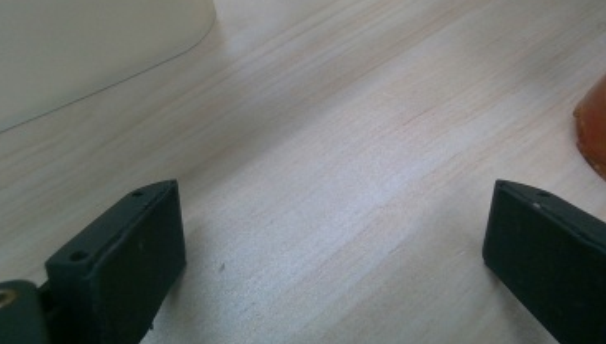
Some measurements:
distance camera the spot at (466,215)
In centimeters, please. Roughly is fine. About 11 cm.
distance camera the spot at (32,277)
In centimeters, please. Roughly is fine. About 10 cm.
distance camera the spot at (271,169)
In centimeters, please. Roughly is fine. About 12 cm.
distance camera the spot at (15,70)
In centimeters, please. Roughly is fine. About 12 cm.
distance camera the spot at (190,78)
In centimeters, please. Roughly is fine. About 14 cm.
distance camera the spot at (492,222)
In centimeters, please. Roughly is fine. About 9 cm.
